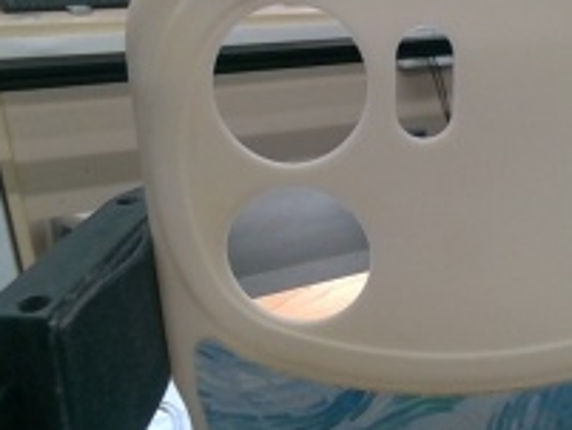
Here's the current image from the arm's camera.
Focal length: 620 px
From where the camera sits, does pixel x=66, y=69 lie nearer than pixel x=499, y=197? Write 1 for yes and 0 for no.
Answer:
0
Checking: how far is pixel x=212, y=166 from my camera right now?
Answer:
It's about 7.4 cm away.
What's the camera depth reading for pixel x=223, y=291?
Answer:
The depth is 8.1 cm.
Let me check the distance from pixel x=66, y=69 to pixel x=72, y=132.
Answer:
Straight line: 38.3 cm.
